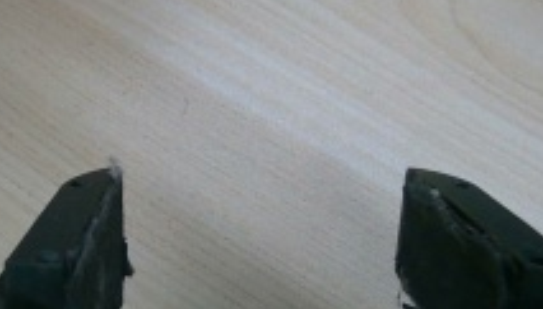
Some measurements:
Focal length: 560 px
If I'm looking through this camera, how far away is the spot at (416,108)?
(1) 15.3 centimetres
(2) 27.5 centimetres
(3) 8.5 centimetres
1
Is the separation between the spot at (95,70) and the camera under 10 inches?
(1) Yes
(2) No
1
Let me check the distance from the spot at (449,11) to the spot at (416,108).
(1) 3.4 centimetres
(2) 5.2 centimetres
1
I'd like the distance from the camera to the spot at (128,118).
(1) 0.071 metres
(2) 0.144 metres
2
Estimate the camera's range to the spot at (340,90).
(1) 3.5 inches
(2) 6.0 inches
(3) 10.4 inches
2
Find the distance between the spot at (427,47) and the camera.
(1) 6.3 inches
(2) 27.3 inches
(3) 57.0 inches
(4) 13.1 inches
1
